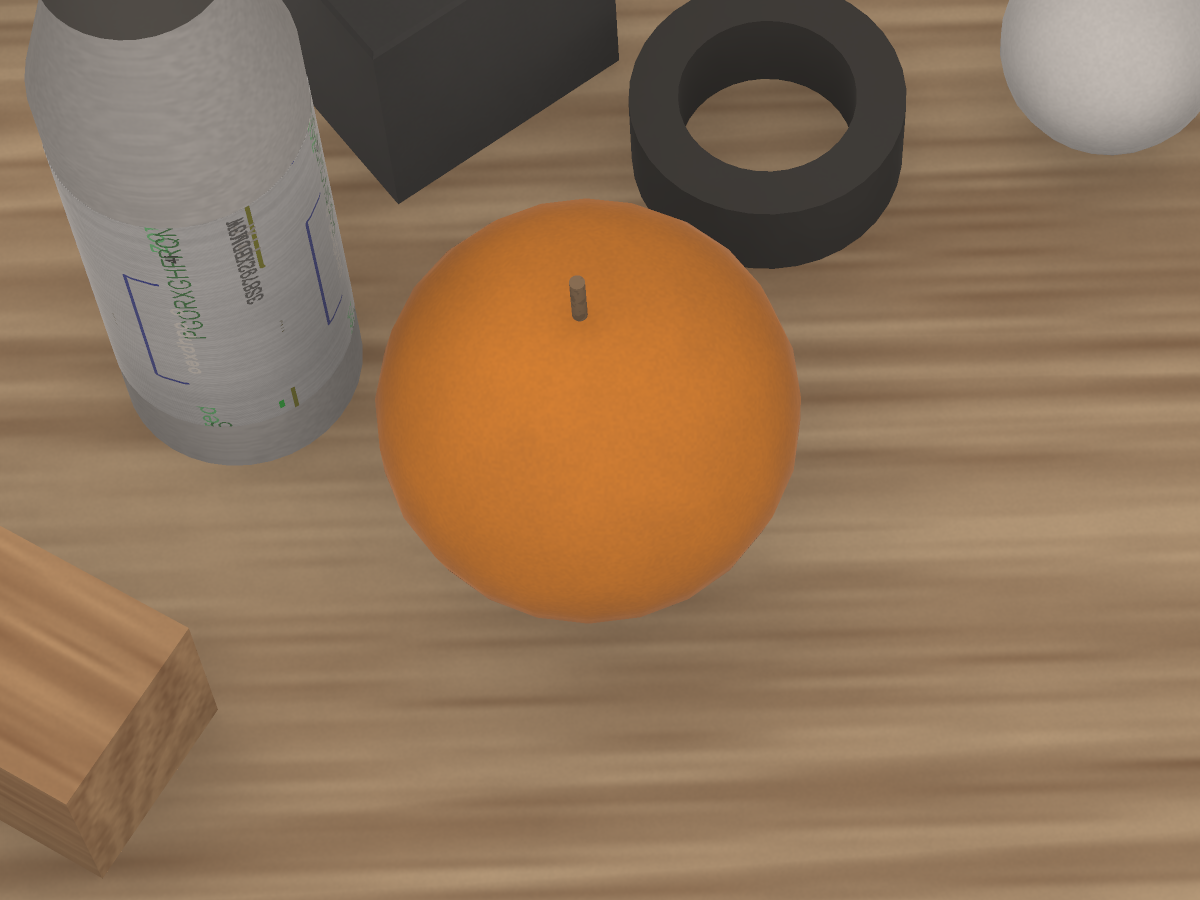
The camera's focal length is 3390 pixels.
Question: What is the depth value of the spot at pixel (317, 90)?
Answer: Around 62.2 cm

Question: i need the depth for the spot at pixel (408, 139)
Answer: Around 60.5 cm

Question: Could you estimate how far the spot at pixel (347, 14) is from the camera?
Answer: Around 58.2 cm

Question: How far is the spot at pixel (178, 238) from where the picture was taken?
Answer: Around 52.8 cm

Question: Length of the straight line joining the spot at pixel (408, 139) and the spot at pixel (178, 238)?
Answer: Around 8.6 cm

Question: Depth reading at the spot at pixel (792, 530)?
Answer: Around 58.8 cm

